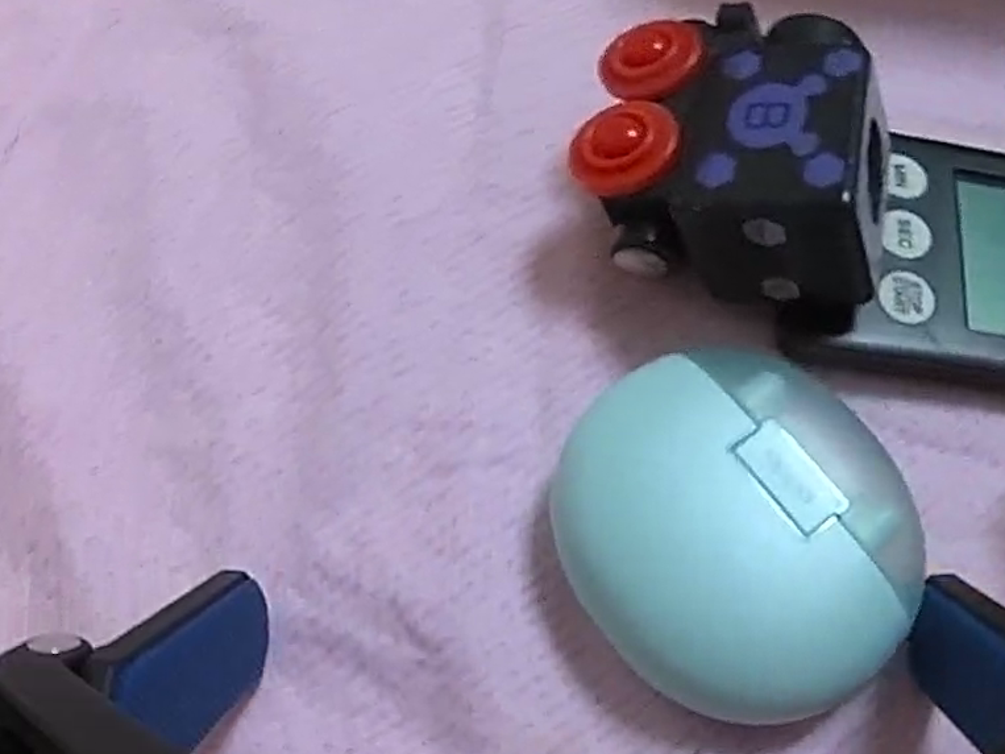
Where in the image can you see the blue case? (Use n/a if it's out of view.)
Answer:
(734, 537)
